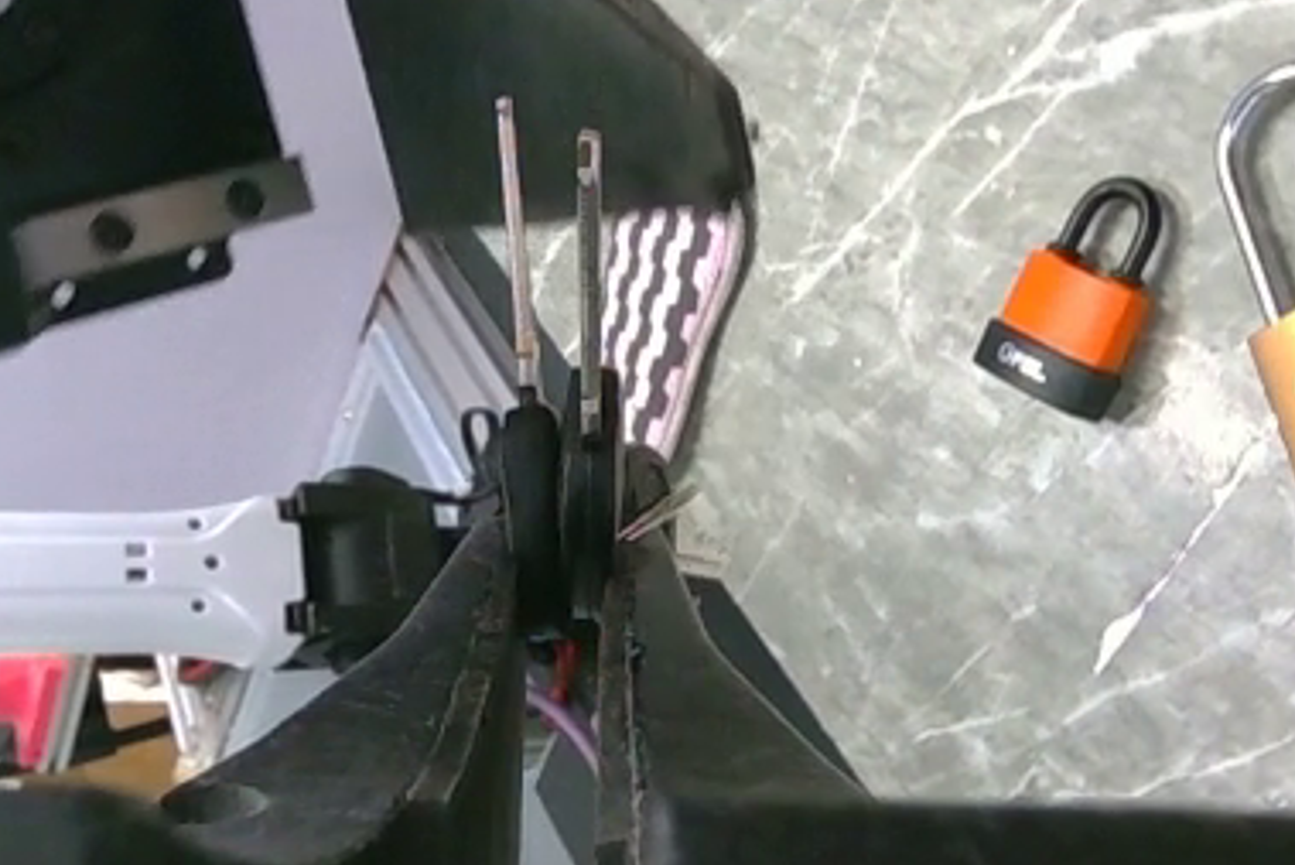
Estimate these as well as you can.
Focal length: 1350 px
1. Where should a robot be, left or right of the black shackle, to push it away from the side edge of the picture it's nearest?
right
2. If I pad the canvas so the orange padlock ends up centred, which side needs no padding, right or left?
left
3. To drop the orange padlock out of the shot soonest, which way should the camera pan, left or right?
left
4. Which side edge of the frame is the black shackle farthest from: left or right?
left
